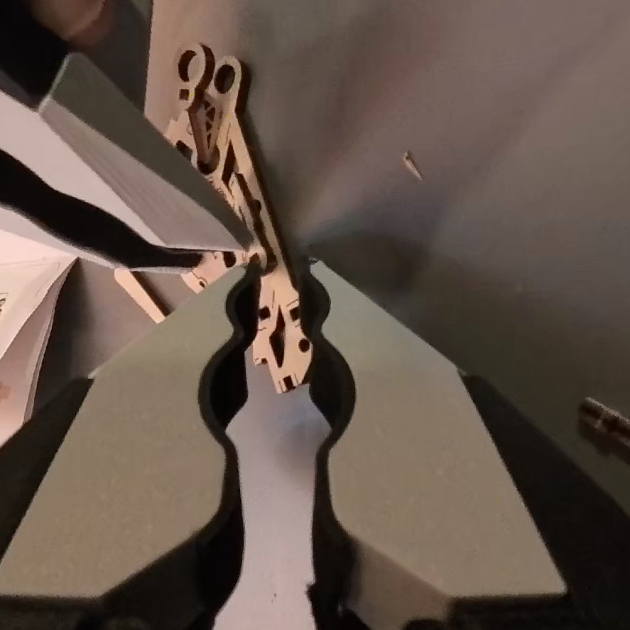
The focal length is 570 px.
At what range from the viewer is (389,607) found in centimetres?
6.8

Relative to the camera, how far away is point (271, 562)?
0.530ft

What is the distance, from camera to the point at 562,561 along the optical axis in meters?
0.07

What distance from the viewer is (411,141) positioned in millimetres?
138

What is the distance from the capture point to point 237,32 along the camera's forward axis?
0.552 ft

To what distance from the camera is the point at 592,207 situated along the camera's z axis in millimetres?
117

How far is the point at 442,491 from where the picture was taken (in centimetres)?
7.6

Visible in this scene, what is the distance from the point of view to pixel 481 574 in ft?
0.22

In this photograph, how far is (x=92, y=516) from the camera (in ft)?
0.23
